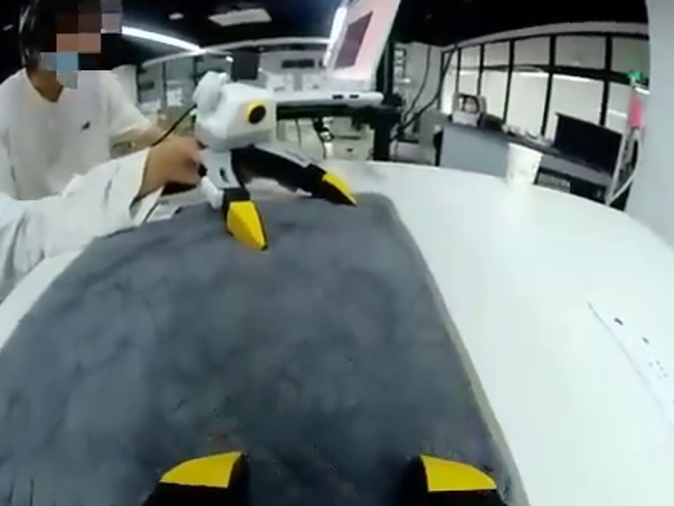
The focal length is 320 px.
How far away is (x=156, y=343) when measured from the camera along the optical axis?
159 millimetres

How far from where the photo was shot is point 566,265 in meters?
0.29

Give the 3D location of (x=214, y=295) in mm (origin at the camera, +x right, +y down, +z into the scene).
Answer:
(-80, 27, 202)

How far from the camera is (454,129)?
2474 mm

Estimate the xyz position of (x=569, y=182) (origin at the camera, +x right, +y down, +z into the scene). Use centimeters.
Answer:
(169.5, -60.2, 190.5)

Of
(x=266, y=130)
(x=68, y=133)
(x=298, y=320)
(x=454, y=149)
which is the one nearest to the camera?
(x=298, y=320)

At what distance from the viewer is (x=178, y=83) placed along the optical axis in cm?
547.1

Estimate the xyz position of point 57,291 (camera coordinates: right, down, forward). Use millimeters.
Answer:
(-239, 20, 200)

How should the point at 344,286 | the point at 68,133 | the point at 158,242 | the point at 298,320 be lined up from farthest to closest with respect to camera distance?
1. the point at 68,133
2. the point at 158,242
3. the point at 344,286
4. the point at 298,320

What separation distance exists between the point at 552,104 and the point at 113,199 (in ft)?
15.20

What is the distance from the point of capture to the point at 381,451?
11.2cm

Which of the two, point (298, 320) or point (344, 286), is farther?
point (344, 286)

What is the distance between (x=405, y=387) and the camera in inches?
5.62

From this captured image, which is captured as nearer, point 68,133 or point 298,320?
point 298,320

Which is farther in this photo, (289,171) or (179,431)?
(289,171)

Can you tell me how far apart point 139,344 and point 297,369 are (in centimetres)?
9.5

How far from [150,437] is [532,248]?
1.227ft

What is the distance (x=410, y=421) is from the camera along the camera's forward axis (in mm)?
126

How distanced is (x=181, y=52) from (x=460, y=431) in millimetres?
7420

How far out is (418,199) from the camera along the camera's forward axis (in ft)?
1.36

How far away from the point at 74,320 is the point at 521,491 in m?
0.28

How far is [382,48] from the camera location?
15.41 inches

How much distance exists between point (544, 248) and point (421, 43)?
7.20m
